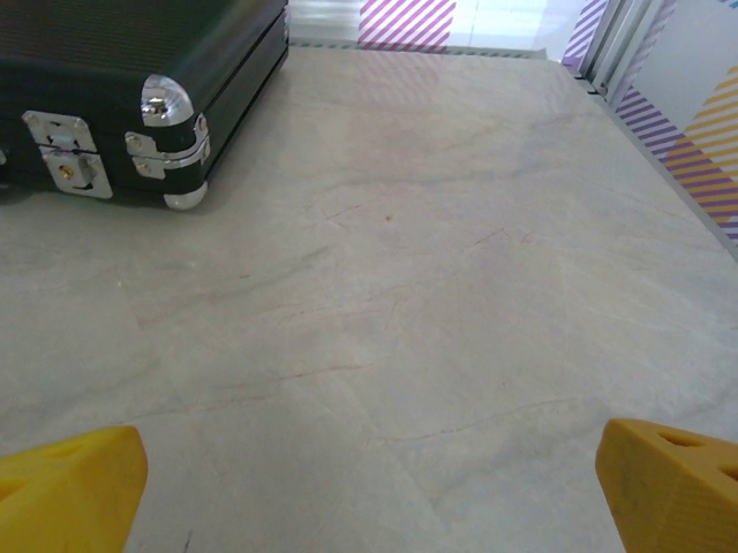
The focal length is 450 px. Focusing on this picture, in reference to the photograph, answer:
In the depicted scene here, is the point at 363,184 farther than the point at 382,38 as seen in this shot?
No

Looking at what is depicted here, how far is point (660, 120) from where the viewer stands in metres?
0.416

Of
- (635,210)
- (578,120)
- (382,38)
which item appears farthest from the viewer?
(382,38)

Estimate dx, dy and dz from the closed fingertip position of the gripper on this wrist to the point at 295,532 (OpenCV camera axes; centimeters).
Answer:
(-2.4, 4.9, 5.5)

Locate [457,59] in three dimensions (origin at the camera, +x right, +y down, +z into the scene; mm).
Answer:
(85, -200, 410)

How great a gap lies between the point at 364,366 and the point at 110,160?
5.75 inches

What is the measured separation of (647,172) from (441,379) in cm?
24.1

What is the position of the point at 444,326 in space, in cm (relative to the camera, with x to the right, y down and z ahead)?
(3.7, 2.2, 21.0)

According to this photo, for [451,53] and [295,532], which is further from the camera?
[451,53]

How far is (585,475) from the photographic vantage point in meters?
0.170

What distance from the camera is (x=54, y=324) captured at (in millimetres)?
188

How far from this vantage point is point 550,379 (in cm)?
19.7

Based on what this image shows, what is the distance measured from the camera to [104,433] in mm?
85

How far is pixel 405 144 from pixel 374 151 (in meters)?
0.024

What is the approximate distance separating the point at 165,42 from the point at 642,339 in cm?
26.7

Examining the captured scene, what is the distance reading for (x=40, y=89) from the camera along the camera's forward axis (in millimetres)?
182

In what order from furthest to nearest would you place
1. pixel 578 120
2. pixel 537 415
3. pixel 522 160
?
pixel 578 120 > pixel 522 160 > pixel 537 415

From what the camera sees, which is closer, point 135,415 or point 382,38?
point 135,415

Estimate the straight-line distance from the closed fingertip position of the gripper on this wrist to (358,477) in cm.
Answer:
7.8

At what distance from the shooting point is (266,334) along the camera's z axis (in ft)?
0.645

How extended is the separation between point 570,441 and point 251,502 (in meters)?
0.123

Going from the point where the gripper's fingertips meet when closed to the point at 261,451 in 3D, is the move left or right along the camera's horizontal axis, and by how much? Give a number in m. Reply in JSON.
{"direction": "left", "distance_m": 0.039}

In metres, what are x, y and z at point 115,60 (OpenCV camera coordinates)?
(-0.107, -0.094, 0.193)

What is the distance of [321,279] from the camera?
0.220m

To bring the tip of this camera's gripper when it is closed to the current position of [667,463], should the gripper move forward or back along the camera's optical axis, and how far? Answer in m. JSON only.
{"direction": "back", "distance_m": 0.020}

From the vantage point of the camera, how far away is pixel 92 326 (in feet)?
0.621

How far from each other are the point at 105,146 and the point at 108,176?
17 millimetres
